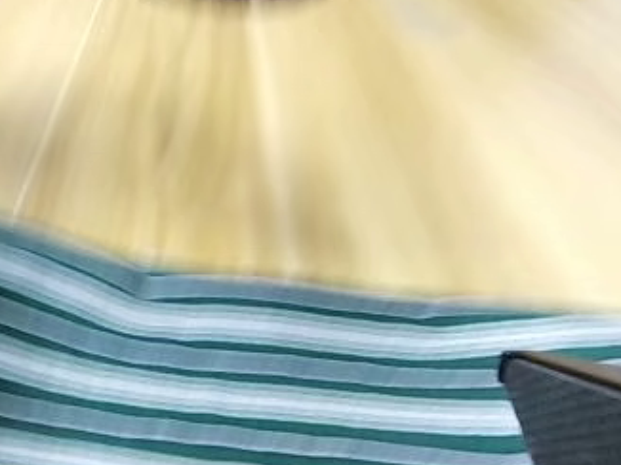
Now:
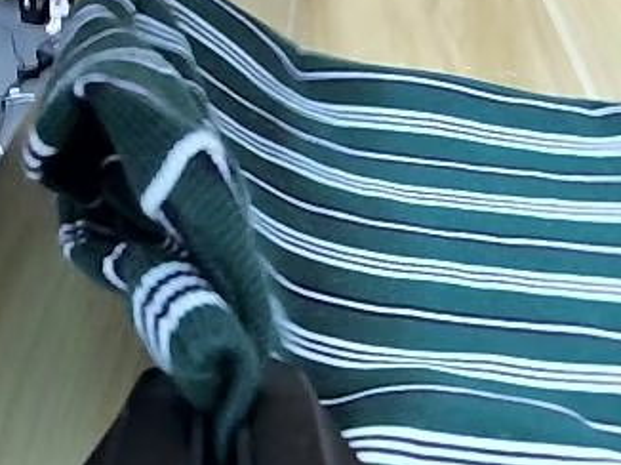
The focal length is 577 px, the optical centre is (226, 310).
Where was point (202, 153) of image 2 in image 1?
moved
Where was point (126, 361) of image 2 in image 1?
out of view
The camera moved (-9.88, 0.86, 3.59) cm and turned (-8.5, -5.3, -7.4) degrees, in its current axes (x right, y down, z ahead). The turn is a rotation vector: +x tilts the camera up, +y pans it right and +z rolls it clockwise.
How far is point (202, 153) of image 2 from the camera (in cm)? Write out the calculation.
Same point in image 1: it moved, so can't triangulate
Depth ≈ 7.8 cm
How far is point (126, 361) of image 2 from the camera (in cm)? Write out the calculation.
Same point in image 1: out of view, so can't triangulate
Depth ≈ 15.7 cm
